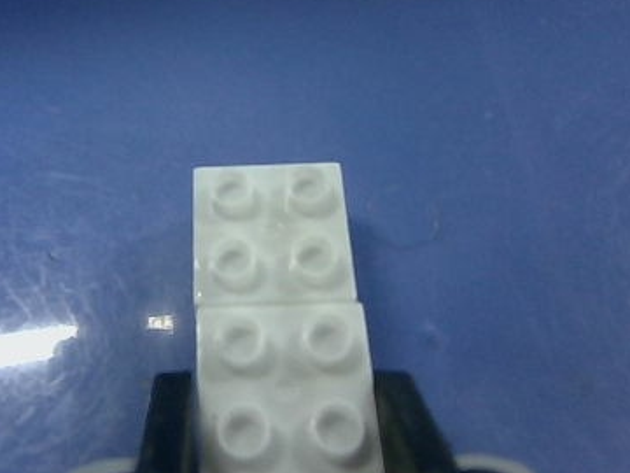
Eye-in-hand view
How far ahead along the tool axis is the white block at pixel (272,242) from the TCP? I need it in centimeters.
That'd be 1.1 cm.

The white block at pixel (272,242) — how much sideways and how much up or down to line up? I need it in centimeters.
Needs 0.2 cm to the left and 3.3 cm up to point at the white block at pixel (272,242).

